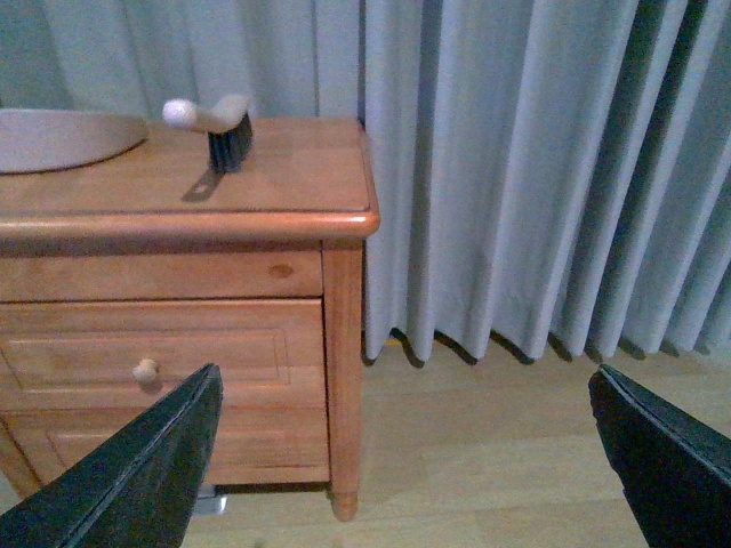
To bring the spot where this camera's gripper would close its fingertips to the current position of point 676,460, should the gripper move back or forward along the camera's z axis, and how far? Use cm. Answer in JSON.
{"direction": "back", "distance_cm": 2.5}

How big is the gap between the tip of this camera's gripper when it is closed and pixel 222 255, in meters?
0.356

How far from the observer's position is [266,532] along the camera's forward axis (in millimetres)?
637

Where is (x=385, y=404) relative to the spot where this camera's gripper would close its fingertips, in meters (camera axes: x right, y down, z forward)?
(0.031, 0.226, 0.798)

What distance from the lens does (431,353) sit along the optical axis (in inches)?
40.37

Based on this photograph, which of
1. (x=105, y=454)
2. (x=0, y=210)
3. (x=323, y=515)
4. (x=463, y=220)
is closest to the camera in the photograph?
(x=105, y=454)

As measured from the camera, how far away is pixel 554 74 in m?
0.709

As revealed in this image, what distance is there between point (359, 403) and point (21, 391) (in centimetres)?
37.0

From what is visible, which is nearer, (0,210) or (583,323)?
(0,210)

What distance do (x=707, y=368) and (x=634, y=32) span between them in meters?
0.754

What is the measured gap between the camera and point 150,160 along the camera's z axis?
52.3 cm

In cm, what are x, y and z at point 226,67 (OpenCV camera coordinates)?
(-21.0, -31.9, 68.3)

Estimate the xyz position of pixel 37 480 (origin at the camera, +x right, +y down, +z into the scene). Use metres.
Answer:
(-0.421, 0.257, 0.576)

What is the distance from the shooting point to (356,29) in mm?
668

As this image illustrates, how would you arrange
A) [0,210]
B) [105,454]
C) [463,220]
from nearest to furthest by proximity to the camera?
[105,454] < [0,210] < [463,220]

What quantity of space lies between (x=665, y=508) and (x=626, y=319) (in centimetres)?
104.5

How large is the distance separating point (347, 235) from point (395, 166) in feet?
1.296

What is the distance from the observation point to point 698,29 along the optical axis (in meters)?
0.649

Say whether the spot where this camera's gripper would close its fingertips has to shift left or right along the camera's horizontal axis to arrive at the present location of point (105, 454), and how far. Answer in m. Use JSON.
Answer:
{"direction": "left", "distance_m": 0.049}

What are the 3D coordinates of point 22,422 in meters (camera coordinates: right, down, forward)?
(-0.395, 0.165, 0.517)

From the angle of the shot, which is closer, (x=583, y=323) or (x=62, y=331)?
(x=62, y=331)

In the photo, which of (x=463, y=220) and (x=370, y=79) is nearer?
(x=370, y=79)

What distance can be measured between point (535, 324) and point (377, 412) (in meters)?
0.367

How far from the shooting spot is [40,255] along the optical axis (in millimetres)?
411

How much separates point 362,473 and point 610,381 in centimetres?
71.6

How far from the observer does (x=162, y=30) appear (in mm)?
672

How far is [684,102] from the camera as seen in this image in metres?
0.697
